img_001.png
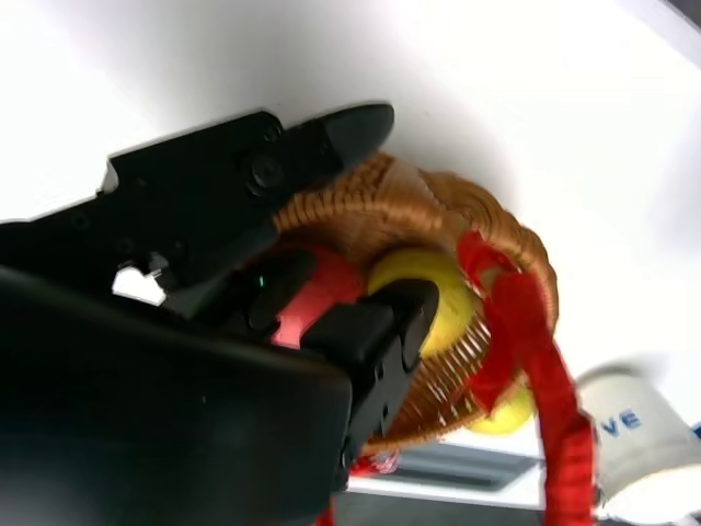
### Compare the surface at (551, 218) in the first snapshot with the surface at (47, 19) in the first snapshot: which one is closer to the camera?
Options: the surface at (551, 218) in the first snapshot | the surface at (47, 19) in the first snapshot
the surface at (47, 19) in the first snapshot

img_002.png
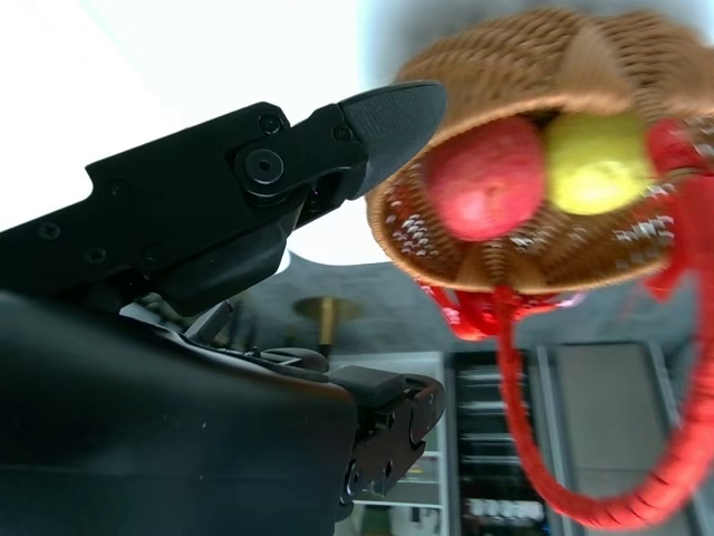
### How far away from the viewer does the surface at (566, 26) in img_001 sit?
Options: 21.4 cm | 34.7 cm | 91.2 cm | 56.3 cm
21.4 cm

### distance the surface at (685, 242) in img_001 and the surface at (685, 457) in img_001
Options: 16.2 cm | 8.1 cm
16.2 cm

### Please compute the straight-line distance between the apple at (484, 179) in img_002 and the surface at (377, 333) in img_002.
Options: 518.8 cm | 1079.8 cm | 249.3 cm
249.3 cm

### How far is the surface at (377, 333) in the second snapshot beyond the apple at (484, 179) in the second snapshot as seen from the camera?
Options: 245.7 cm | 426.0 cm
245.7 cm

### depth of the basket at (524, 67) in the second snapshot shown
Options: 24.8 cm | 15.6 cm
15.6 cm

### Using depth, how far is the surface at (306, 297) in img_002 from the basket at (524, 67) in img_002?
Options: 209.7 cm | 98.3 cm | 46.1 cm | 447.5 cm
209.7 cm

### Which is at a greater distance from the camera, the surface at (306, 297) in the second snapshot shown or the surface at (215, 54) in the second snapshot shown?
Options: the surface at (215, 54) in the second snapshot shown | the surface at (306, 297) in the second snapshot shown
the surface at (306, 297) in the second snapshot shown

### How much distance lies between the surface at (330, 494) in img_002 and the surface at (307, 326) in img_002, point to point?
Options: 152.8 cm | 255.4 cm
255.4 cm

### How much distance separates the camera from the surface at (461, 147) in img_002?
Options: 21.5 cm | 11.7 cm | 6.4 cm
21.5 cm

